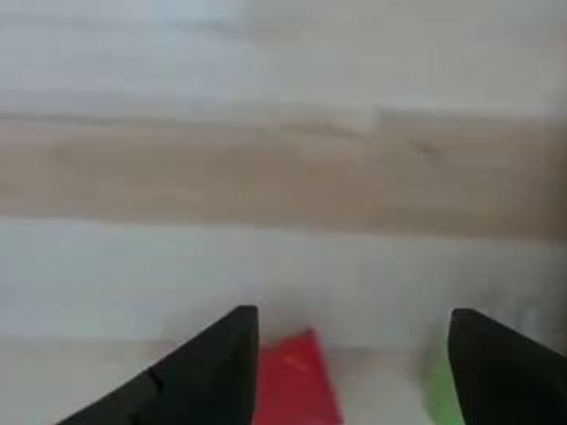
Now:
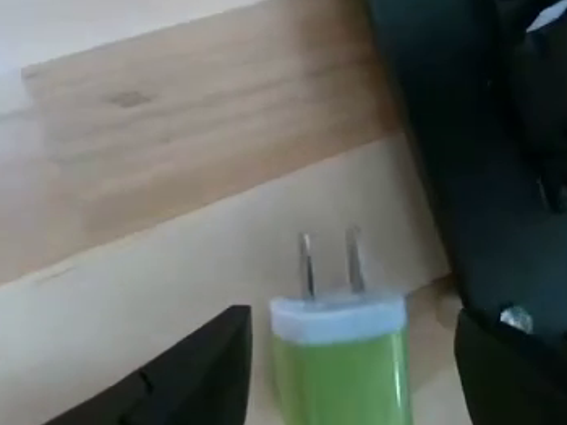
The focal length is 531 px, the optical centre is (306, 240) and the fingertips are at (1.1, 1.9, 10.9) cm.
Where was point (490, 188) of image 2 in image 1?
out of view
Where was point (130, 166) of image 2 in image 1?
[408, 192]
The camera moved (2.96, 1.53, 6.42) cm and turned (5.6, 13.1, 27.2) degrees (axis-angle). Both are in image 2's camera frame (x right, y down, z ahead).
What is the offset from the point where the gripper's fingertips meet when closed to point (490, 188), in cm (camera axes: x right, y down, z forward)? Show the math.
Same point in image 1: out of view, so can't triangulate
Estimated depth ≈ 14.1 cm
Right of the camera = (x − centre x) × depth ÷ focal length = (490 − 306) × 14.1 ÷ 531 = 4.9 cm
Down from the camera = (y − centre y) × depth ÷ focal length = (188 − 240) × 14.1 ÷ 531 = -1.4 cm
From the fingertips = (right, down, depth) − fingertips = (4.9, -1.4, 14.1) − (1.1, 1.9, 10.9) = (3.8, -3.3, 3.2) cm
Between the fingers? no
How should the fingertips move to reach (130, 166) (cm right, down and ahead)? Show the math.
Same point in image 1: (408, 192)
Lens distortion: small
With the camera's turn undone = (408, 192) rotated by (-5.6, -13.1, -27.2) degrees = (269, 230)
Shift in x = 269 − 130 = 139 px
Pixels from centre = 269 − 306 = -37 px
Depth = (focal length × move right − pixels from centre × move ahead) ÷ shift = (531 × 2.96 − (-37) × 6.42) ÷ 139 = (1571.76 − (-237.54)) ÷ 139 = 1809.3 ÷ 139 = 13.0 cm
Right of the camera = (x − centre x) × depth ÷ focal length = (130 − 306) × 13.0 ÷ 531 = -4.3 cm
Down from the camera = (y − centre y) × depth ÷ focal length = (166 − 240) × 13.0 ÷ 531 = -1.8 cm
From the fingertips = (right, down, depth) − fingertips = (-4.3, -1.8, 13.0) − (1.1, 1.9, 10.9) = (-5.4, -3.7, 2.1) cm
Between the fingers? no
